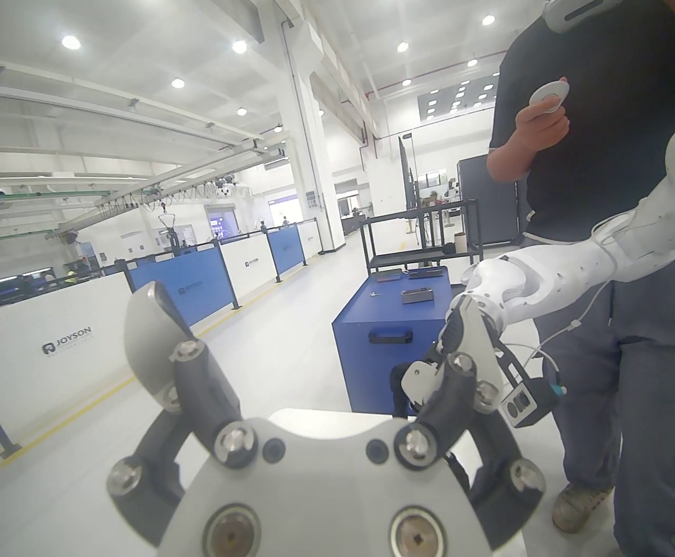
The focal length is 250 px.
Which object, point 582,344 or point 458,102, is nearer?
point 582,344

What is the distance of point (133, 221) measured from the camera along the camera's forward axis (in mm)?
5117

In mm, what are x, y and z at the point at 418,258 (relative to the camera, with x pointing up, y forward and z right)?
(152, 1870, 679)

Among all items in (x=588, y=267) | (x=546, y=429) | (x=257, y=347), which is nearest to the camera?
(x=588, y=267)

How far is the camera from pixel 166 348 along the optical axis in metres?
0.079

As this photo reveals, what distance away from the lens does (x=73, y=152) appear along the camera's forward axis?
4.252 m

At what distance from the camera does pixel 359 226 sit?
193.1cm

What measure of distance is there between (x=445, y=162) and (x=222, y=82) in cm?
543.2

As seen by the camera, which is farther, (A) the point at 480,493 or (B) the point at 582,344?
(B) the point at 582,344

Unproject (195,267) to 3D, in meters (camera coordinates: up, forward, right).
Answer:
(0.155, 3.517, -1.862)

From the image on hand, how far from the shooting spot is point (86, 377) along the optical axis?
2.232 m

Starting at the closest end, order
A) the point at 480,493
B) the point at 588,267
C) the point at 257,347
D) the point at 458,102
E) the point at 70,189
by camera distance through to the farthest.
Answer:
the point at 480,493 < the point at 588,267 < the point at 257,347 < the point at 70,189 < the point at 458,102

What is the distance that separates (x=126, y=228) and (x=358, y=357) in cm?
607.8

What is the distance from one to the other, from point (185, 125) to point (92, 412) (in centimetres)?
601.8

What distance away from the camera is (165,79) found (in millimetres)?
4556

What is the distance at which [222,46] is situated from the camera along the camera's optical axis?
14.045 ft

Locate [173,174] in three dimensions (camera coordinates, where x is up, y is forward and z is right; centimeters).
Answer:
(237.0, 559.1, -351.0)

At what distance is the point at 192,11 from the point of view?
3.521m

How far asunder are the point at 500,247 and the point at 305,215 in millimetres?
4593

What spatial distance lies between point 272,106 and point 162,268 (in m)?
5.171

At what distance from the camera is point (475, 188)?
403.3 centimetres

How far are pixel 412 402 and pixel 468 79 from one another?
8.461m

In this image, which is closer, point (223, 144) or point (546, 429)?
point (546, 429)
